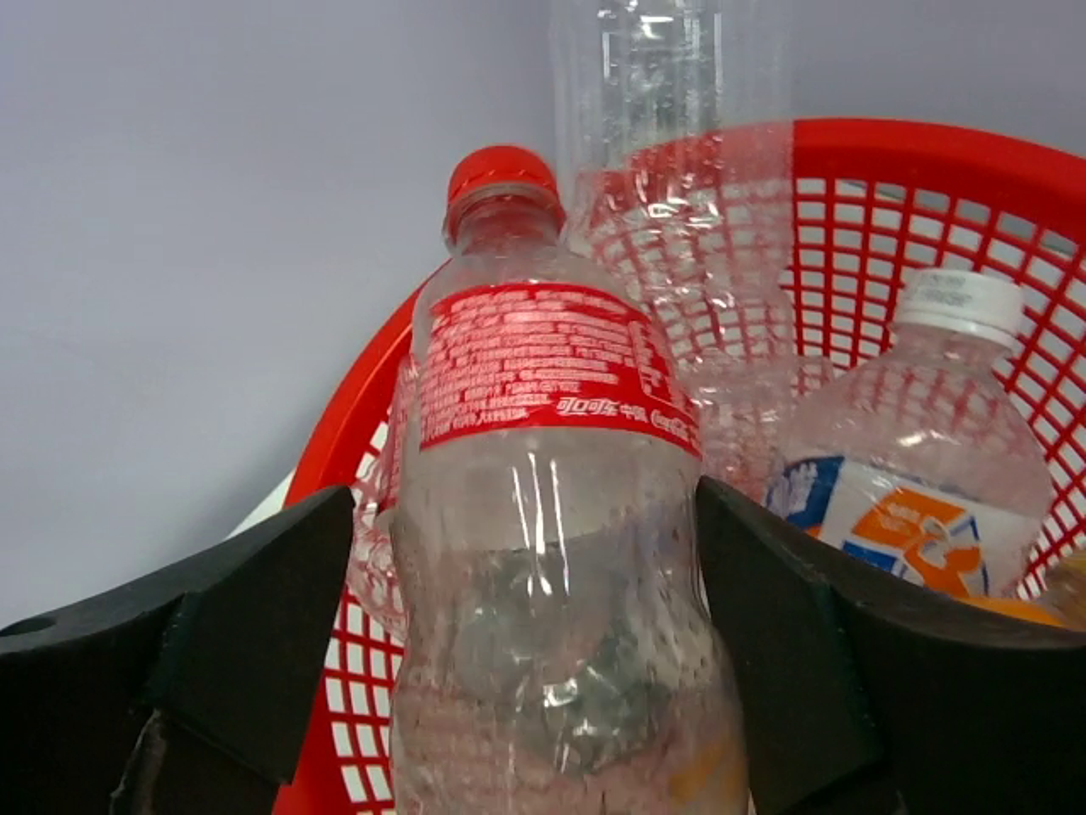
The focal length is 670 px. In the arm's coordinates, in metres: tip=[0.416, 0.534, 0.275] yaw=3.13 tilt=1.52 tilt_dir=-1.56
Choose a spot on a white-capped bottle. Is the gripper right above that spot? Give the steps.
White-capped bottle: at (925, 459)
Spot straight below the gripper: (522, 499)
Offset right in the picture ~ 0.092 m
Offset up in the picture ~ 0.018 m
Picture right, in the arm's axes = (cos(yaw), sin(yaw)) = (cos(3.13), sin(3.13)) = (-1.000, 0.012)
Picture up, in the arm's axes = (-sin(yaw), cos(yaw)) = (-0.012, -1.000)
Move = offset right * picture right + offset up * picture up = 0.092 * (-1.000, 0.012) + 0.018 * (-0.012, -1.000) = (-0.092, -0.017) m
Goal = tip + move = (0.416, 0.534) + (-0.092, -0.017) = (0.324, 0.517) m
Length of the move = sqrt((-0.092)**2 + (-0.017)**2) = 0.094 m
Lined up (within 0.02 m)? 0.094 >= 0.02, so no
